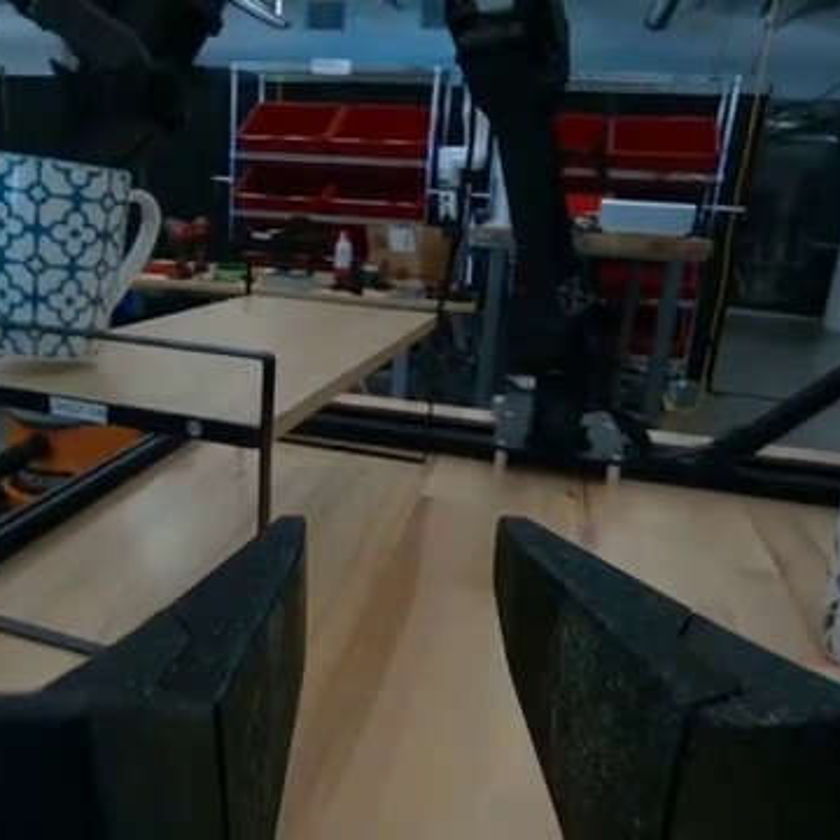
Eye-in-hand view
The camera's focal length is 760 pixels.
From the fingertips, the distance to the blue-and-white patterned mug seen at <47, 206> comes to 13.3 inches.
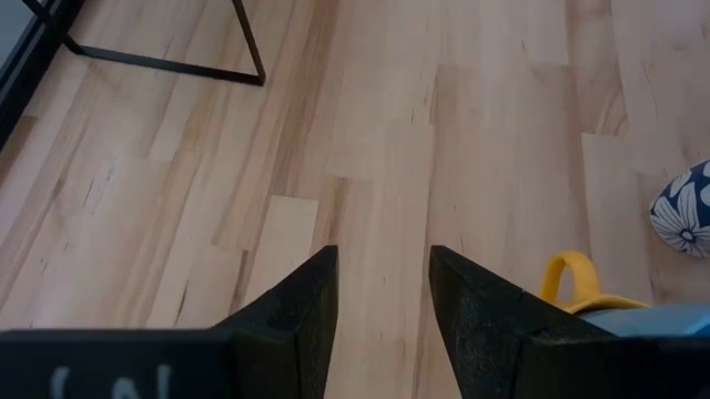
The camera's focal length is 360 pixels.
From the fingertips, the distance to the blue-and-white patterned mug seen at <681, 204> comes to 11.4 inches.
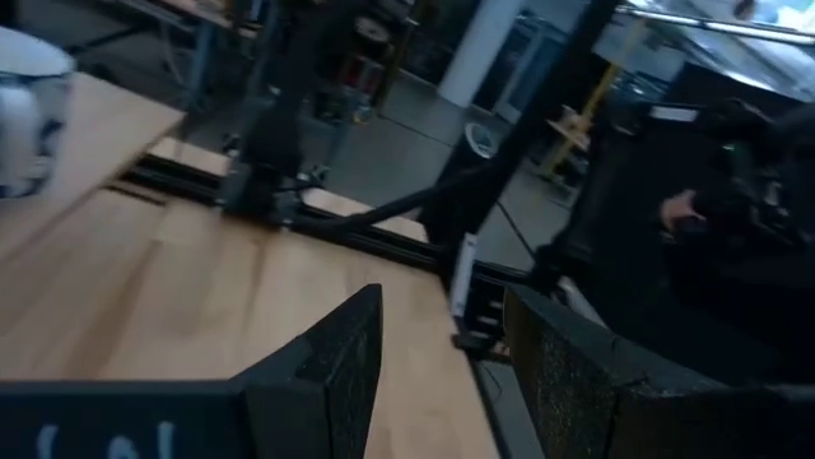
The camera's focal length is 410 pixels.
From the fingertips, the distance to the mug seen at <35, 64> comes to 13.6 inches.
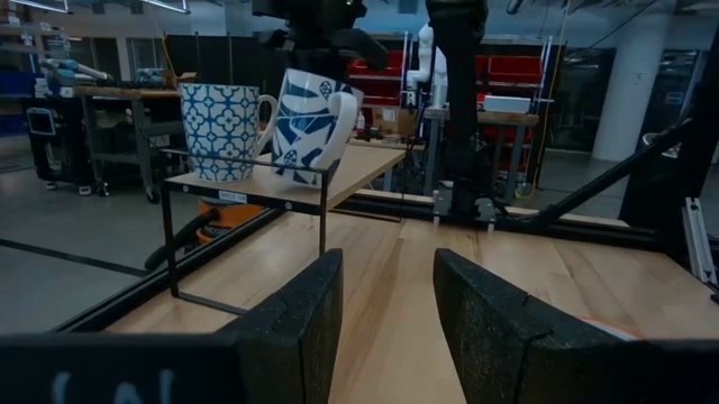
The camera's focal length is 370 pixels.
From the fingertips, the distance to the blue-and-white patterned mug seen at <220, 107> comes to 13.3 inches.
